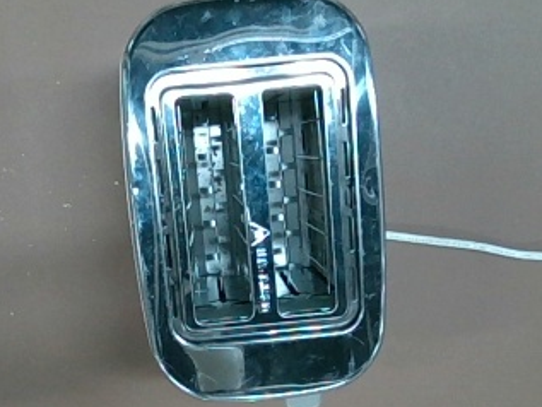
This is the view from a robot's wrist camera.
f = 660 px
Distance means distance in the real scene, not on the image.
spatial distance point 286,64 to point 483,390 = 38.6 centimetres
measured depth of point 346,214 = 41.9 centimetres
far object point 286,64 vs point 122,289 = point 122,289
more remote of point 363,77 and point 483,390 = point 483,390
point 346,214 → point 426,300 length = 22.4 centimetres
3D dist point 194,43 to point 363,77 = 10.1 centimetres
camera depth of point 426,300 = 60.6 centimetres
measured depth of point 194,43 = 39.0 centimetres
